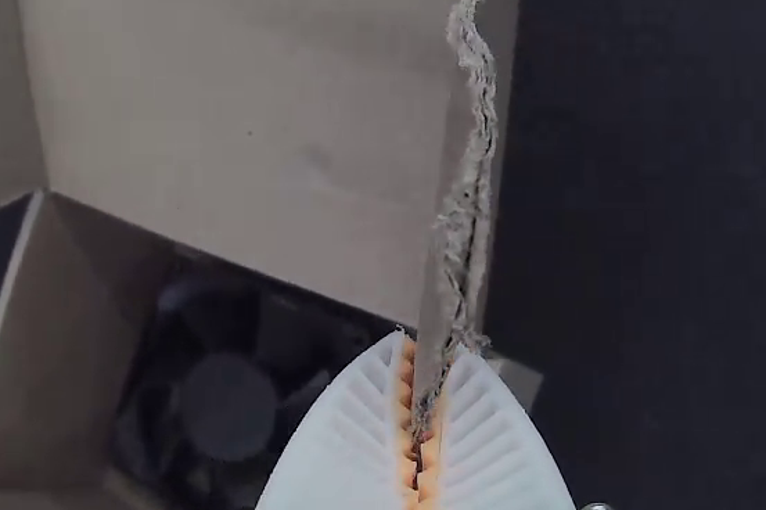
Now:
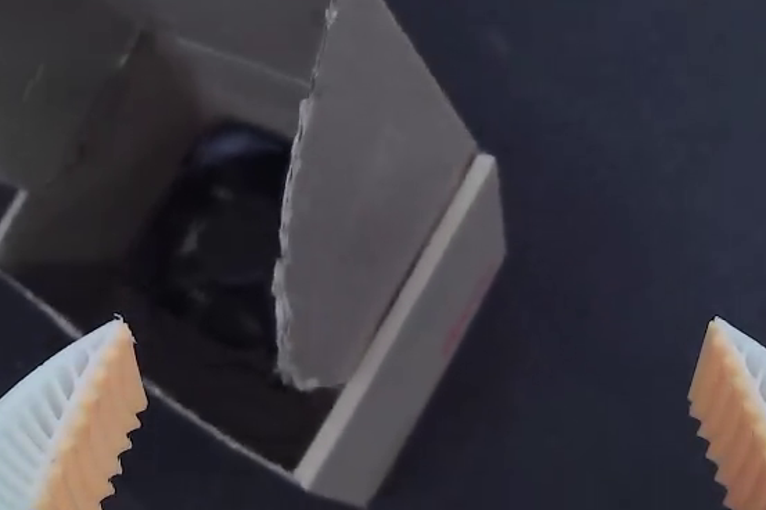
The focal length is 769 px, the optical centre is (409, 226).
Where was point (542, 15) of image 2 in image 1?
[565, 71]
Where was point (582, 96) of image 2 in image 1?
[624, 196]
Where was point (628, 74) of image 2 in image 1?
[683, 154]
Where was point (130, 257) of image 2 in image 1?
[114, 430]
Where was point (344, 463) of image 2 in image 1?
out of view
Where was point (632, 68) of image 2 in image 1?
[688, 145]
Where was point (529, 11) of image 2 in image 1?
[548, 66]
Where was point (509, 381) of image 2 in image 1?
out of view
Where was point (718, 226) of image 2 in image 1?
out of view
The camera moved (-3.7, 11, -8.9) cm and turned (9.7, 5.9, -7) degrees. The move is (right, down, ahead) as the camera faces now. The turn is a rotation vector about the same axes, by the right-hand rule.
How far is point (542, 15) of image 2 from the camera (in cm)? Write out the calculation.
Match in image 1: (565, 71)
Lens distortion: too large to triangulate
Depth by eye ≈ 39.7 cm
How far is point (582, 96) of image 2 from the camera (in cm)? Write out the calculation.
Match in image 1: (624, 196)
Lens distortion: too large to triangulate
Depth by eye ≈ 37.1 cm
